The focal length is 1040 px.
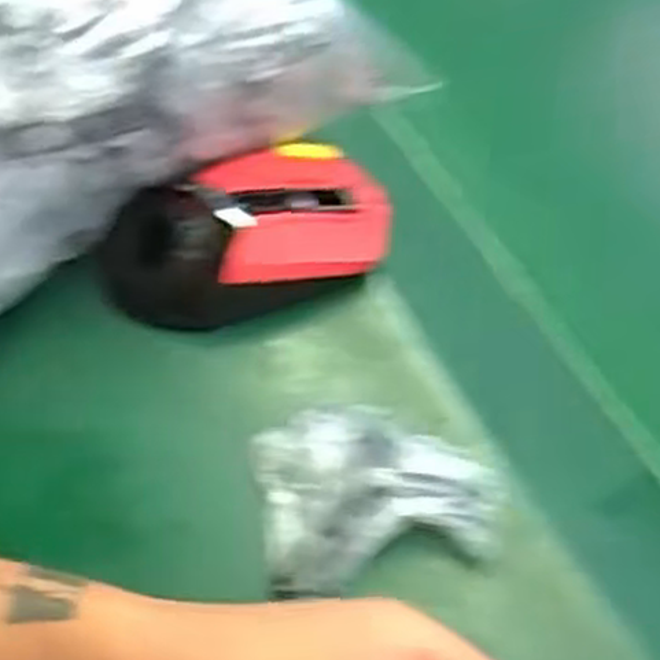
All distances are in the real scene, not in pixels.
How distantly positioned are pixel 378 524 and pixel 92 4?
21.8 centimetres

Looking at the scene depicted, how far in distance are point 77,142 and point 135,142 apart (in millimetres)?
25

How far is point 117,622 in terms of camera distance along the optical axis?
0.311 meters

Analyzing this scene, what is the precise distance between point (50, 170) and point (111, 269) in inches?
2.52

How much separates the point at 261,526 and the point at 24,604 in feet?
0.373

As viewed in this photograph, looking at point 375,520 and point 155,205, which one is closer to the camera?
point 375,520

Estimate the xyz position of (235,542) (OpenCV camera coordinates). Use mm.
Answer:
(-37, 84, 401)

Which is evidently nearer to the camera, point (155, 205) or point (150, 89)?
point (150, 89)

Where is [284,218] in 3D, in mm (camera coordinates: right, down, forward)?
(-20, -46, 444)

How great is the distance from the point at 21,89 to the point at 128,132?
4.5 centimetres

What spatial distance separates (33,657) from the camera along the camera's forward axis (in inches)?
11.98

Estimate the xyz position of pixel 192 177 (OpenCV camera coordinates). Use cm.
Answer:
(-5.9, -6.4, 44.9)

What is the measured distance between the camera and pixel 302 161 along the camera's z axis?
46.5 centimetres

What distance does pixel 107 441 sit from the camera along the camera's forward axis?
424mm

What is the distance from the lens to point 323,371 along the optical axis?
443 millimetres

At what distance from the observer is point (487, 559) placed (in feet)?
1.303

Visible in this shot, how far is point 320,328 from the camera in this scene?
459 mm

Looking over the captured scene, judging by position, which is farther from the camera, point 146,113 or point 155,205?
point 155,205

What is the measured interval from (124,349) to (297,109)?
4.89 inches

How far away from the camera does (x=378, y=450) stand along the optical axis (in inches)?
15.73

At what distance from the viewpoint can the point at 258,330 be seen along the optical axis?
1.506 ft
